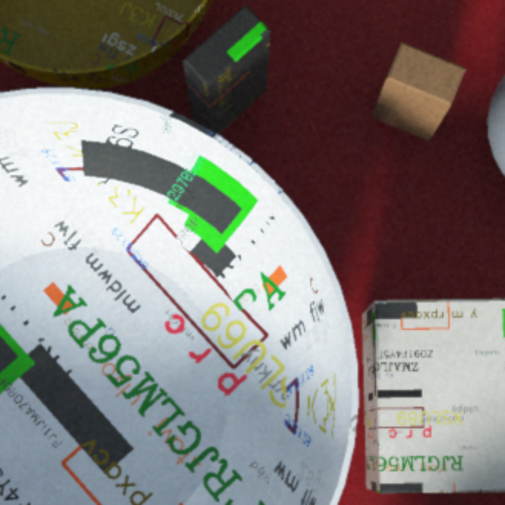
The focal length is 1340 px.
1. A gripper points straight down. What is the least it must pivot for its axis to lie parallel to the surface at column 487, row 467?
about 90°
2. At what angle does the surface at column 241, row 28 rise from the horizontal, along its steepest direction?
about 0°
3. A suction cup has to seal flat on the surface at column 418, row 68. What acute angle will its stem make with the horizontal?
about 90°
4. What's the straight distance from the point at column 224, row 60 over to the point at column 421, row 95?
about 6.7 centimetres
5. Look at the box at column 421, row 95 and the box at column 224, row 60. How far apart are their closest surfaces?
about 3.8 centimetres
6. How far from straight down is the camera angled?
about 8°
